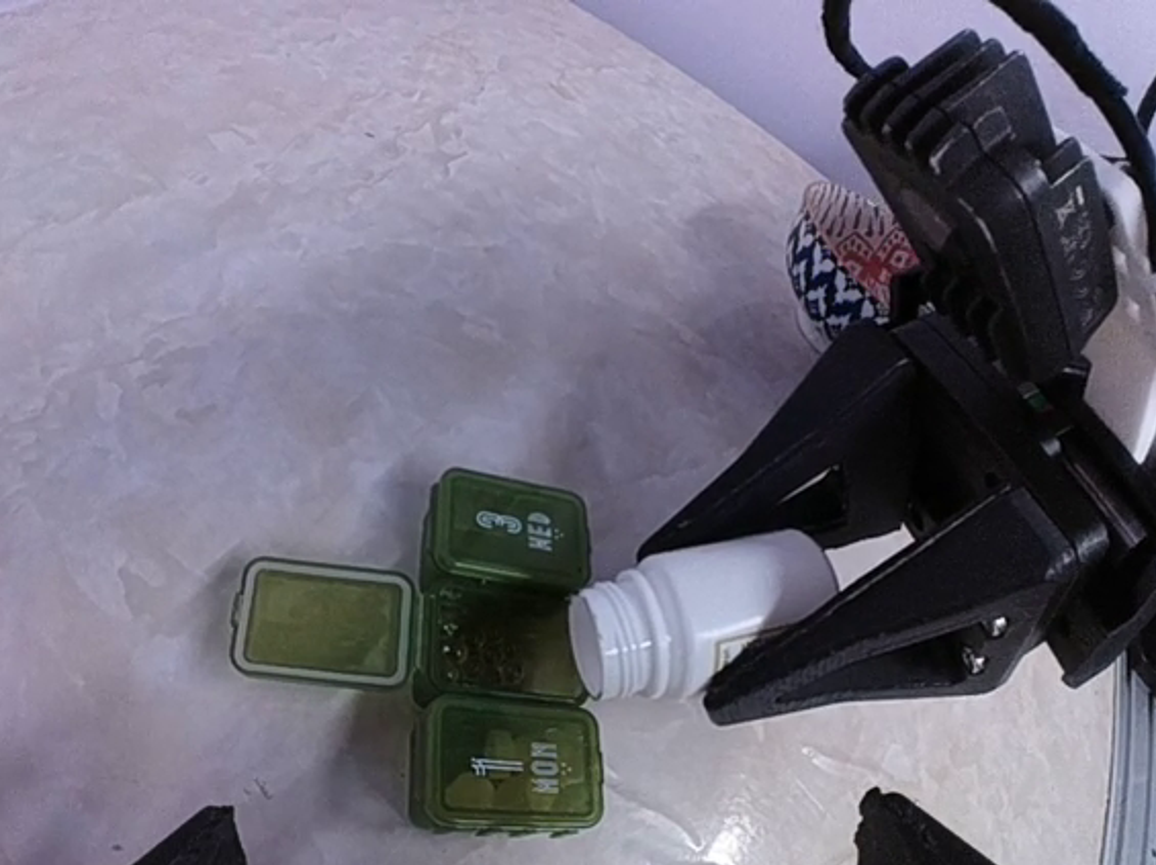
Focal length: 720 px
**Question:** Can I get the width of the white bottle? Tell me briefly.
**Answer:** Best guess: 26 millimetres.

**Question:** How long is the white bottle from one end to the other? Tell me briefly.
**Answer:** Around 60 millimetres, longest side.

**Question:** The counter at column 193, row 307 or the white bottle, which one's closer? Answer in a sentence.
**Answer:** That's the white bottle.

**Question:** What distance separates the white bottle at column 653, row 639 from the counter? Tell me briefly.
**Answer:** Best guess: 173 millimetres.

